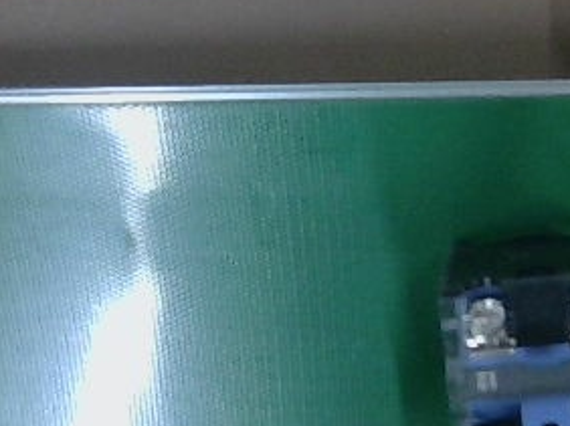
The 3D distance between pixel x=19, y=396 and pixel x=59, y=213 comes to 38mm.
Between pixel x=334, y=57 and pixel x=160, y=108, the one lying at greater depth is pixel x=334, y=57.
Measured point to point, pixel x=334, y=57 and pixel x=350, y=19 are 10mm apart.
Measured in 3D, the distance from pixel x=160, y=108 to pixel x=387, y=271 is 49mm.
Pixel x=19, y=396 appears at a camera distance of 189mm.
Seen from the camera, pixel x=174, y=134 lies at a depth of 172mm.
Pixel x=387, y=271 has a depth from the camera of 169mm.
